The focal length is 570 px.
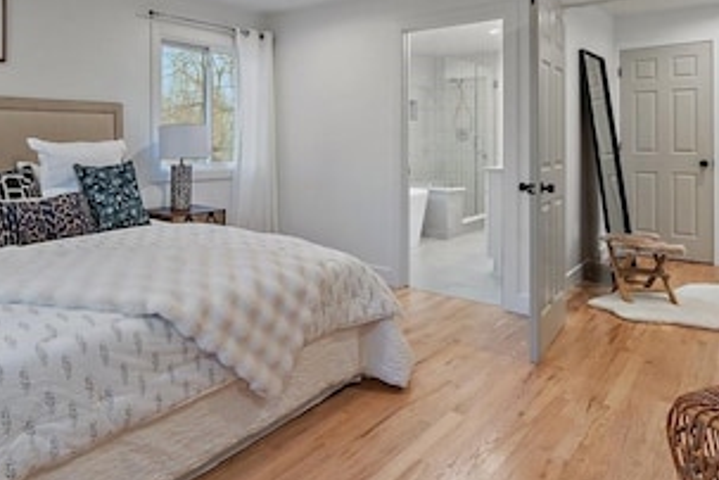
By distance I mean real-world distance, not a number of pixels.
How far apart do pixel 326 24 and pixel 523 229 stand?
7.64 ft

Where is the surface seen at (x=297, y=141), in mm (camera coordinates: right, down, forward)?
(-599, -920, 5126)

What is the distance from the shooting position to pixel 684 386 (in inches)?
123

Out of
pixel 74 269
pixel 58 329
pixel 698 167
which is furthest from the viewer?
pixel 698 167

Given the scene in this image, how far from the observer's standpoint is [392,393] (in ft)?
9.37

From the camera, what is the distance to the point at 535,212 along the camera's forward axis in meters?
3.33

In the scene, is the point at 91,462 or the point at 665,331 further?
the point at 665,331

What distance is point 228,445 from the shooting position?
7.01ft

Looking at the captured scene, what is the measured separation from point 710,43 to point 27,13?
5.87 meters

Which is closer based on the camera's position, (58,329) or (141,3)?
(58,329)

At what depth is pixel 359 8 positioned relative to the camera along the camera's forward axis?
4.63 m

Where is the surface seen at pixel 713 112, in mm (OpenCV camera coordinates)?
(3157, -1226, 5751)

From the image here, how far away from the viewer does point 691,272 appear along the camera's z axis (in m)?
5.67

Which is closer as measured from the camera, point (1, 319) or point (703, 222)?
point (1, 319)

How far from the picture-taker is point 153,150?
4.24 metres

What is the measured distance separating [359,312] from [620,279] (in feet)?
9.02

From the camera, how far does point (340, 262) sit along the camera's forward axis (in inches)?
104

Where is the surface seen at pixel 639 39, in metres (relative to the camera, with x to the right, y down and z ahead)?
(2.69, -2.03, 5.96)

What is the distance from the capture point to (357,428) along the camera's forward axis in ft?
8.23

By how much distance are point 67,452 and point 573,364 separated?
261 centimetres

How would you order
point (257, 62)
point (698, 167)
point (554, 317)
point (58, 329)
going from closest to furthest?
1. point (58, 329)
2. point (554, 317)
3. point (257, 62)
4. point (698, 167)

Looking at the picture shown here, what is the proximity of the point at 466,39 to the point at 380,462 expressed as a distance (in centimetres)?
516

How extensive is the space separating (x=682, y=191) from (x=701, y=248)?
1.78 feet
